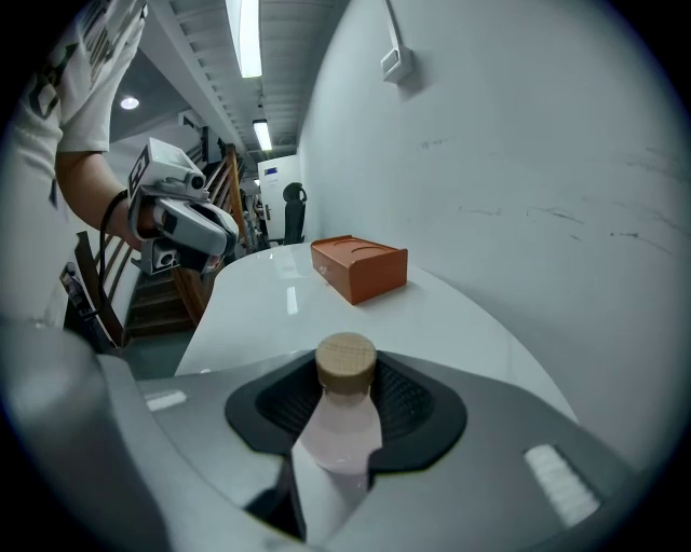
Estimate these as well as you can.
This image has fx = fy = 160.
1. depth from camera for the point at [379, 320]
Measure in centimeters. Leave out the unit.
25.8
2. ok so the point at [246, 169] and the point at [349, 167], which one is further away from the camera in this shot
point at [246, 169]
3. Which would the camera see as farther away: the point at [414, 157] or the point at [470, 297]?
point at [414, 157]
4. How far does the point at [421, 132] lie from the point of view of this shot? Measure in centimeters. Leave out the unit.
31.2
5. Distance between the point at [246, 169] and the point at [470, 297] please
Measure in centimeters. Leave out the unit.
559.1
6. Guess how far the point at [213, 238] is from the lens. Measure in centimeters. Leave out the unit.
13.6
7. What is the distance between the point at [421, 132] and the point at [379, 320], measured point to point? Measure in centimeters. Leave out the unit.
45.6
